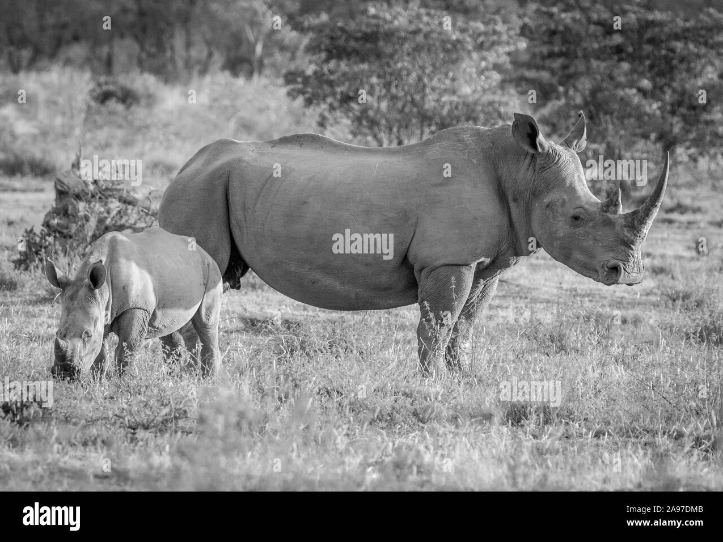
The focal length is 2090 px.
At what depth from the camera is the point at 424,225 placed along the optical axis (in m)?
14.2

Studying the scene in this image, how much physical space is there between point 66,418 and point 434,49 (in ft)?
71.3

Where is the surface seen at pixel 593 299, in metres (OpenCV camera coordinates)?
(2.49, 0.31, 22.34)

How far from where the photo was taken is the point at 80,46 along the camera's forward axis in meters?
78.1

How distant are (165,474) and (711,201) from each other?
28.4 meters

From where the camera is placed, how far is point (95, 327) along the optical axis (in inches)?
475

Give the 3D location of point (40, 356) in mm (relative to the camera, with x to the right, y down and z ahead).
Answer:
(-2228, 596, 14478)

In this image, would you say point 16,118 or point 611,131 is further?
point 16,118

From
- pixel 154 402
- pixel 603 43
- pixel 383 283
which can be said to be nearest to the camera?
pixel 154 402

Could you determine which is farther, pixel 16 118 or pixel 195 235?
pixel 16 118

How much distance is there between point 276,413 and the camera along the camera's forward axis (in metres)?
12.3

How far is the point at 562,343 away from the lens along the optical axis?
16999 mm

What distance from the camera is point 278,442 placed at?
439 inches

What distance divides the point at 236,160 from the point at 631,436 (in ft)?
13.9

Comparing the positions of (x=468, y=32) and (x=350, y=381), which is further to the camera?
(x=468, y=32)

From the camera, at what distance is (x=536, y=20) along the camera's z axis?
136 feet

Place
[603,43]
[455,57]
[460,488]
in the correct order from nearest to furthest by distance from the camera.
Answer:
[460,488] < [455,57] < [603,43]

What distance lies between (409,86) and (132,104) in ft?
55.5

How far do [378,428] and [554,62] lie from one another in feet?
93.3

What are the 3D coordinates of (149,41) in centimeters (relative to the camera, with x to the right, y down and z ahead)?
(-776, -844, 7657)

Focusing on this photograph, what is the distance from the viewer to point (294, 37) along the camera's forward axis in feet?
208

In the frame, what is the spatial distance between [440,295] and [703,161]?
34.1 metres

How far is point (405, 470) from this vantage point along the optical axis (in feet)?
35.2
